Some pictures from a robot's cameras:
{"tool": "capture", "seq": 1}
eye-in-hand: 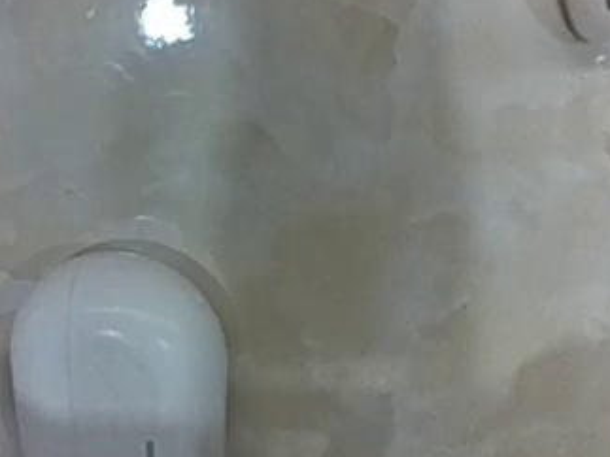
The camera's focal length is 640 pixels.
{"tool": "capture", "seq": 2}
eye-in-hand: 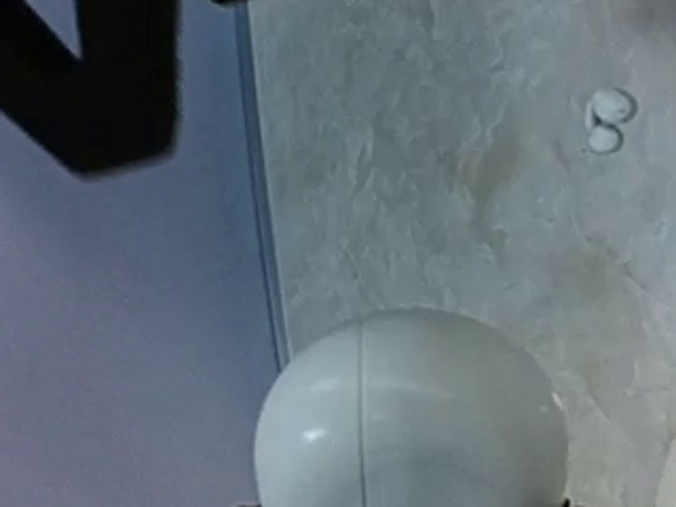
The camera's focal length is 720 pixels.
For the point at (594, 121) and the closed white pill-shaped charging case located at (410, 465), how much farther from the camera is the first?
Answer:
22.1 cm
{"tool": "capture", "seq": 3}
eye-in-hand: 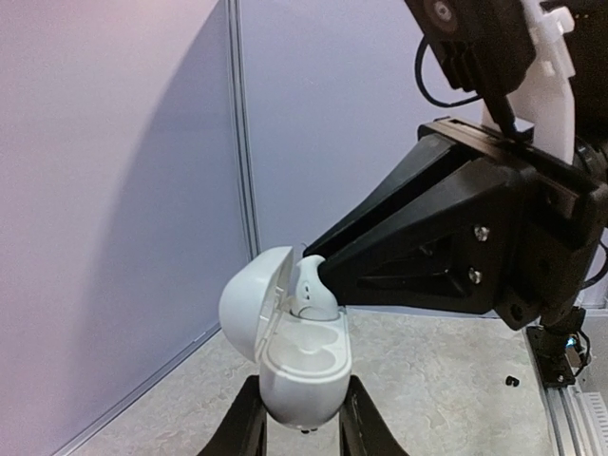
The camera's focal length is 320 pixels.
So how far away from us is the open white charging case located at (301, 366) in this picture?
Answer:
7.3 cm
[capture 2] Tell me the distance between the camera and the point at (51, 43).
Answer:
7.0 cm
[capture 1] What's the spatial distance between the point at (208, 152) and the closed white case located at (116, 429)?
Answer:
5.4 cm
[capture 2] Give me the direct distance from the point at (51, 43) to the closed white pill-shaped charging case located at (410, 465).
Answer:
5.9 cm
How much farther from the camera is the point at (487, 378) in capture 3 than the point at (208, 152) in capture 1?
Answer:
36.5 cm
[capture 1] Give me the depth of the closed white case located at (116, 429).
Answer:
11.2 cm
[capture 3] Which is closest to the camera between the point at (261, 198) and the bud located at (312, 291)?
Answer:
The bud located at (312, 291)
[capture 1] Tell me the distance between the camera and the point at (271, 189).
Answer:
11.9 cm
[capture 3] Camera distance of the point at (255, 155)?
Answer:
88.1 cm
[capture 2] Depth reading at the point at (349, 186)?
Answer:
44.5 cm
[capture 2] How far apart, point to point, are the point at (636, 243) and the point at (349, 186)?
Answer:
20.1 cm
